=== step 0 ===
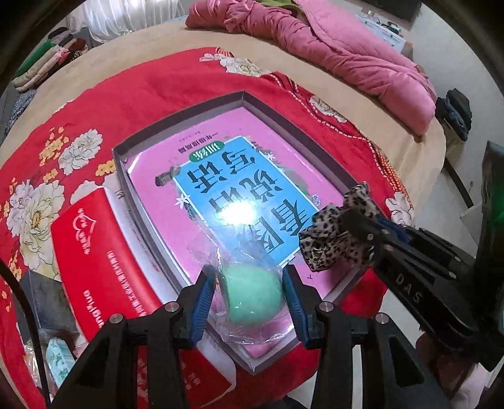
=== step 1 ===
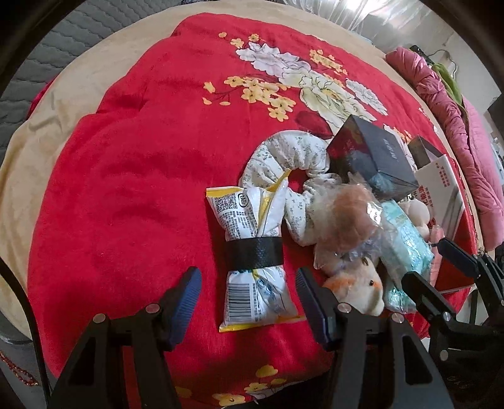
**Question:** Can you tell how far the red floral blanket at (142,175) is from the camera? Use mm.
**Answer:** 137 mm

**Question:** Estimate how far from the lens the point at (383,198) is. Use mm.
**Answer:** 159 mm

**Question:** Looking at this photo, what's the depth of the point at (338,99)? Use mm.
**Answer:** 243 mm

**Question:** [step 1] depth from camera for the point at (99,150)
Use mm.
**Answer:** 132 mm

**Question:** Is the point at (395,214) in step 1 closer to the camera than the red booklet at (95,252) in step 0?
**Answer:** nope

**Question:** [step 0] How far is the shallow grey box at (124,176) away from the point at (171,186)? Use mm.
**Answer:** 65 mm

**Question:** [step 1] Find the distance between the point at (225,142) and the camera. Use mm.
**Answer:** 166 mm

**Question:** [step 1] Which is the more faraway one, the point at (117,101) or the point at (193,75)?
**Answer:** the point at (193,75)

